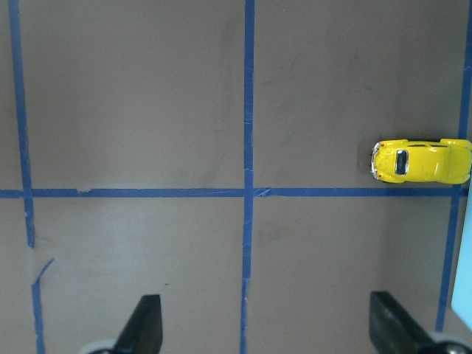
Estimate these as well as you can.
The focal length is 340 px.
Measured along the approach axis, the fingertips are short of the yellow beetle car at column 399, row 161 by 0.198 meters.
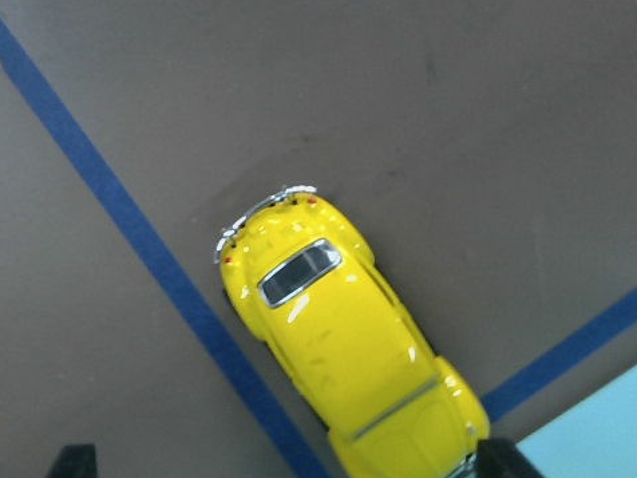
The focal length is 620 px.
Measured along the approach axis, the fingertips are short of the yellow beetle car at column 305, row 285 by 0.028 meters.
